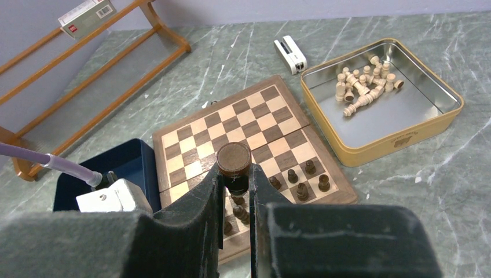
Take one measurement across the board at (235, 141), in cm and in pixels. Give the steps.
True span ≈ 32.1 cm
Endpoints: (153, 143), (321, 139)
Span in the image = √((321 − 153)² + (143 − 139)²) = 168 px
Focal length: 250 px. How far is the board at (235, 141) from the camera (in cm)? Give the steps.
Distance = focal length × true span ÷ span in the image = 250 × 32.1 ÷ 168 = 47.8 cm
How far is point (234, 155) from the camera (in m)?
0.12
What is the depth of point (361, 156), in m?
0.37
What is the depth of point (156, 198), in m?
0.42
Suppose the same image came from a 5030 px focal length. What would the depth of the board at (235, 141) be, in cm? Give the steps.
Distance = focal length × true span ÷ span in the image = 5030 × 32.1 ÷ 168 = 961.1 cm
